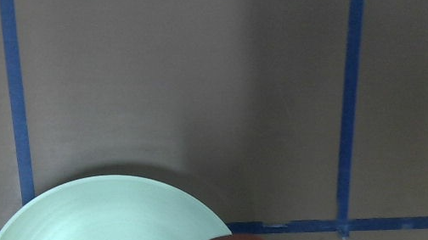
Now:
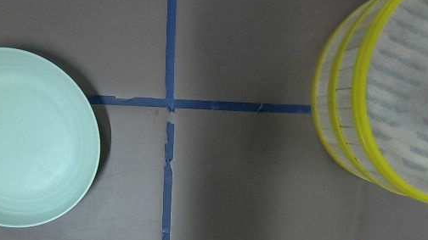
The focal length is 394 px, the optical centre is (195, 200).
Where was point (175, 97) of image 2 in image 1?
[350, 216]
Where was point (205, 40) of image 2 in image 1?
[396, 134]
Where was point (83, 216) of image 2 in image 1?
out of view
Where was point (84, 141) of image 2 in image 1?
out of view
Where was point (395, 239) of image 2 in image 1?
out of view
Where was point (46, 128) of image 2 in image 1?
out of view
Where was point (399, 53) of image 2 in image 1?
out of view
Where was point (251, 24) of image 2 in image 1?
out of view
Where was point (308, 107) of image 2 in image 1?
out of view
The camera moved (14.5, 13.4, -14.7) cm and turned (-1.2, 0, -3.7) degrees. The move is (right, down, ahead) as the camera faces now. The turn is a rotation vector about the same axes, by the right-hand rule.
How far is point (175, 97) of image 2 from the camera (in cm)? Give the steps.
In image 1: (350, 216)
Lens distortion: small
Corrected for the turn = (350, 216) rotated by (1.2, 0, 3.7) degrees = (349, 218)
Shift in x = 349 - 175 = 174 px
Pixels from centre = 349 - 195 = 154 px
Depth = (focal length * move right - pixels from centre * move ahead) / shift = (394 * 14.5 - 154 * (-14.7)) / 174 = (5713 - (-2263.8)) / 174 = 7976.8 / 174 = 45.8 cm
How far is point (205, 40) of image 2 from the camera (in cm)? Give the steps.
In image 1: (396, 134)
Lens distortion: small
Corrected for the turn = (396, 134) rotated by (1.2, 0, 3.7) degrees = (401, 139)
Shift in x = 401 - 205 = 196 px
Pixels from centre = 401 - 195 = 206 px
Depth = (focal length * move right - pixels from centre * move ahead) / shift = (394 * 14.5 - 206 * (-14.7)) / 196 = (5713 - (-3028.2)) / 196 = 8741.2 / 196 = 44.6 cm
